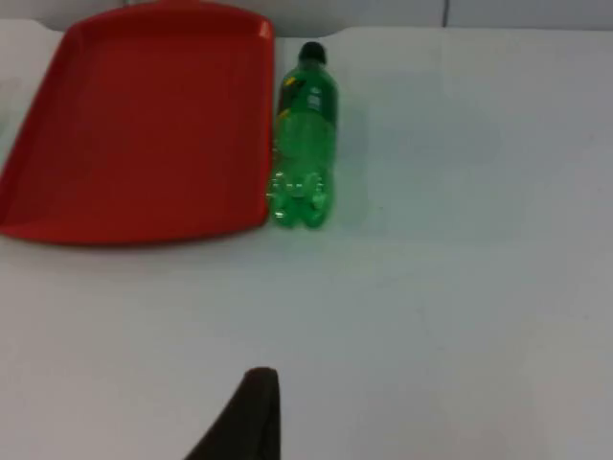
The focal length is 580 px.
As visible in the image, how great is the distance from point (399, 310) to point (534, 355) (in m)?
0.101

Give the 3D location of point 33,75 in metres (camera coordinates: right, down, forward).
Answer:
(-0.317, -0.200, 0.686)

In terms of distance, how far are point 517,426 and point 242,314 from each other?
0.213 metres

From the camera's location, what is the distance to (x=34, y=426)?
1.342ft

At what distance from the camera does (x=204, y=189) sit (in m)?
0.552

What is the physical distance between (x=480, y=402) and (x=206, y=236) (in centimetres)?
26.2

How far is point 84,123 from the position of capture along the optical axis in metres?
0.623

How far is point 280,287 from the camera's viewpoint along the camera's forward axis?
47.6 cm

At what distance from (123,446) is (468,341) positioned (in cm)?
25.6

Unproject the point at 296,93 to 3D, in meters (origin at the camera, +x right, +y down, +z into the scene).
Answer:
(-0.008, -0.144, 0.548)

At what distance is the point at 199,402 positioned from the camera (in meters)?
0.415

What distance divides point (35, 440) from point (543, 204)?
17.60 inches

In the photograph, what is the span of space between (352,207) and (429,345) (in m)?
0.153

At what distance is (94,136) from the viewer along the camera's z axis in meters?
0.607

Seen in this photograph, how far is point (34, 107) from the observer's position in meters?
0.622

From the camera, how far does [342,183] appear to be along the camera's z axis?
55.1cm

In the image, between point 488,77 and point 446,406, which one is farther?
point 488,77

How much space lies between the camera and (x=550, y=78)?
0.643 metres

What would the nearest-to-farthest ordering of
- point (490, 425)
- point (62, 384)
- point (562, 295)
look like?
1. point (490, 425)
2. point (62, 384)
3. point (562, 295)

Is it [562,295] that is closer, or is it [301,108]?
[562,295]

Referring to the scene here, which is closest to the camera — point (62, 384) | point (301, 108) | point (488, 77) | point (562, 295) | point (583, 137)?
point (62, 384)

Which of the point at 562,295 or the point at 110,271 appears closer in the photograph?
the point at 562,295

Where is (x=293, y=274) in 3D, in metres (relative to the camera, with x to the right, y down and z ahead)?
(-0.010, 0.023, 0.484)
